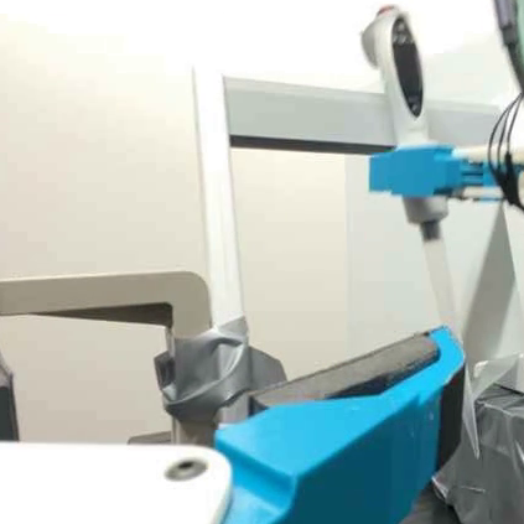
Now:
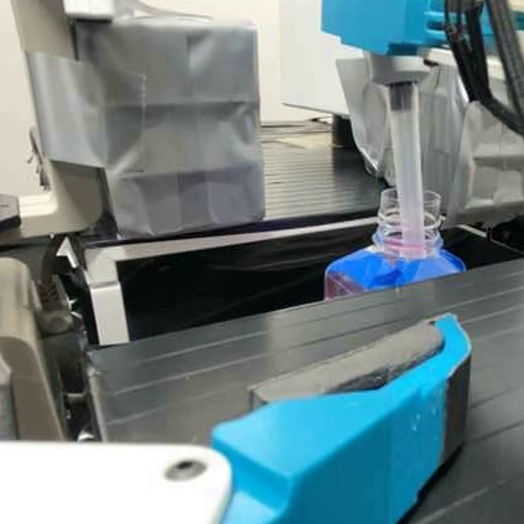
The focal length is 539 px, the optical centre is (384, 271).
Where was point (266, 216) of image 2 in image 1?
out of view
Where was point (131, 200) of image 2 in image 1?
out of view
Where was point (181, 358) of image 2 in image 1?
out of view
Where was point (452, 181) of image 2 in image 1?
out of view
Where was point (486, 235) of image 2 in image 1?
out of view
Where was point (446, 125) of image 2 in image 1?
[511, 482]
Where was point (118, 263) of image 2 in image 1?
out of view
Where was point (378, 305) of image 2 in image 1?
out of view
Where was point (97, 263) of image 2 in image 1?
out of view
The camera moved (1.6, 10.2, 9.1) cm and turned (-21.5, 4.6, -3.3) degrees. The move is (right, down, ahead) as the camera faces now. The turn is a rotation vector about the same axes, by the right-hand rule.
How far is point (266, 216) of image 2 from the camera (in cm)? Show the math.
Match in image 1: out of view, so can't triangulate
Depth ≈ 35.3 cm
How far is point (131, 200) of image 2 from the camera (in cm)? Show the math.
Match in image 1: out of view, so can't triangulate
Depth ≈ 29.1 cm
